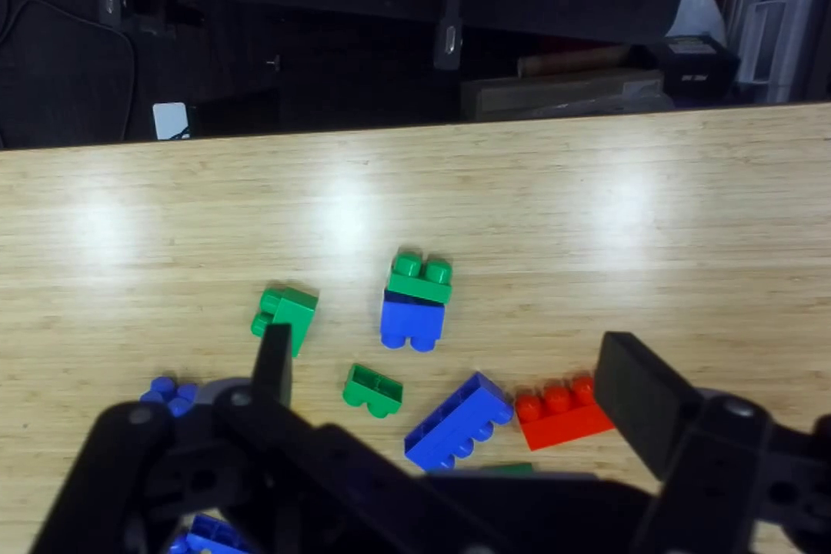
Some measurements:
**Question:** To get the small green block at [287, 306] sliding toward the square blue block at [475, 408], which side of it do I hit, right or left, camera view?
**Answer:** left

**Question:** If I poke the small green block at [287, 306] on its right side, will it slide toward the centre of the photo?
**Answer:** no

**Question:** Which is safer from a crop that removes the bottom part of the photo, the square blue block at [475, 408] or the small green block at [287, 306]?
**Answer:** the small green block

